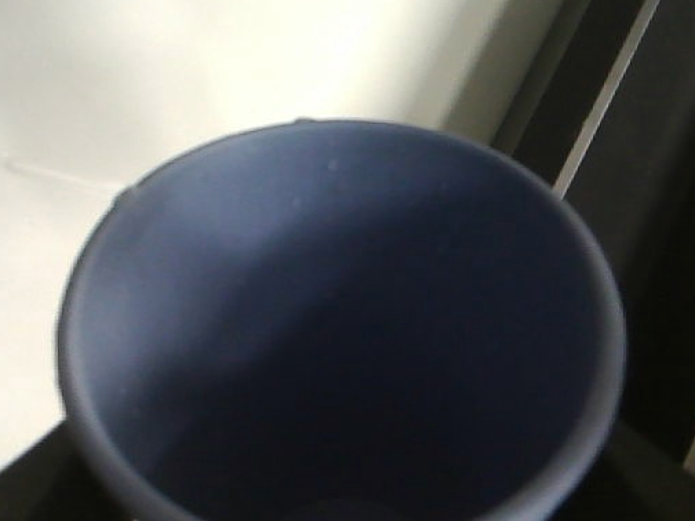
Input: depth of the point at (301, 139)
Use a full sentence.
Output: The camera sees the point at (301, 139) at a depth of 11.8 cm.
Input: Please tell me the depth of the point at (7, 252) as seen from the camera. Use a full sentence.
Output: Along the camera's viewing axis, the point at (7, 252) is 31.6 cm out.
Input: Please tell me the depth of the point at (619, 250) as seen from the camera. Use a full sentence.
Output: From the look of it, the point at (619, 250) is 32.8 cm from the camera.
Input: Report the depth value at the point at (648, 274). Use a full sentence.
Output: The point at (648, 274) lies at roughly 33.4 cm from the camera.
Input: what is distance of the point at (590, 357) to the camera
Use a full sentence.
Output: Looking through the camera, the point at (590, 357) is about 9.4 cm away.
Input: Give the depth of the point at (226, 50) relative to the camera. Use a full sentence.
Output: The photo places the point at (226, 50) at a depth of 33.1 cm.
